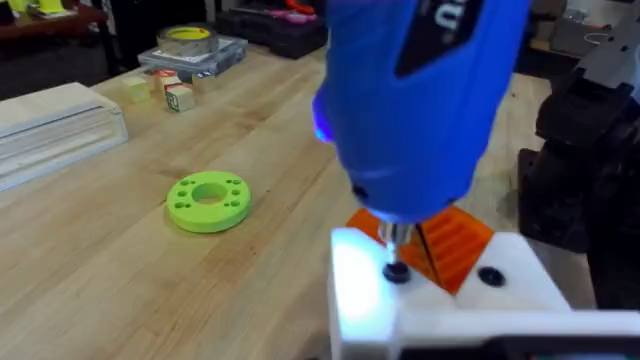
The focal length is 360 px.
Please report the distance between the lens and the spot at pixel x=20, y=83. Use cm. Its depth is about 243.5 cm.
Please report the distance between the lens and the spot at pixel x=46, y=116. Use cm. Its depth is about 44.0 cm.
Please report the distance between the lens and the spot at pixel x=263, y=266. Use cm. Its depth is about 35.1 cm.
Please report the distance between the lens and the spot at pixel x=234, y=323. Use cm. Its depth is about 30.3 cm.
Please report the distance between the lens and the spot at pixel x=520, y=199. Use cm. Its depth is about 45.4 cm.
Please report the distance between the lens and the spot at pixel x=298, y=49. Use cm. Its depth is about 80.1 cm.
